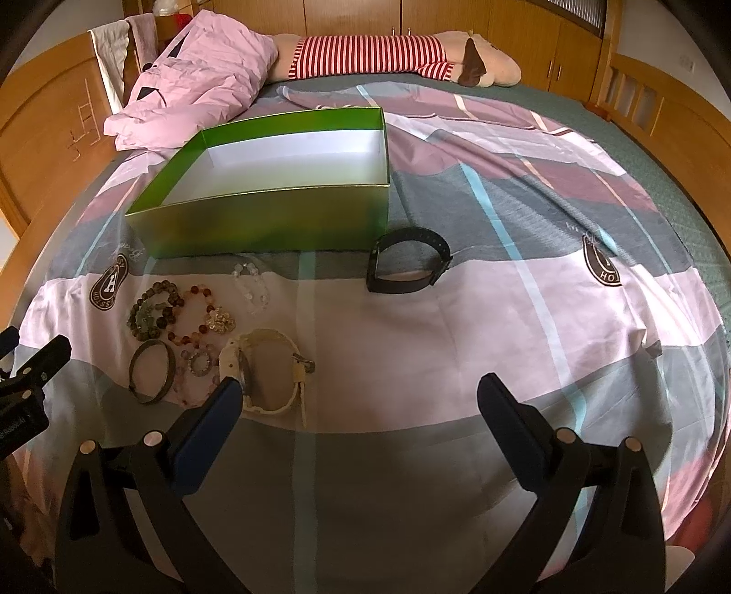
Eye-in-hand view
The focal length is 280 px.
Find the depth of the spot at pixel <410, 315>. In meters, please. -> 0.220 m
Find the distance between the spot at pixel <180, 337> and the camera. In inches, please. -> 8.4 in
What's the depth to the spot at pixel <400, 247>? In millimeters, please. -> 261 mm
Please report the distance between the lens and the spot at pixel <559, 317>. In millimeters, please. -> 212 mm
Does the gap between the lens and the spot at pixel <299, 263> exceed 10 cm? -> yes
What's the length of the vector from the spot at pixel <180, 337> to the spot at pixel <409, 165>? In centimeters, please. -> 33.7 cm
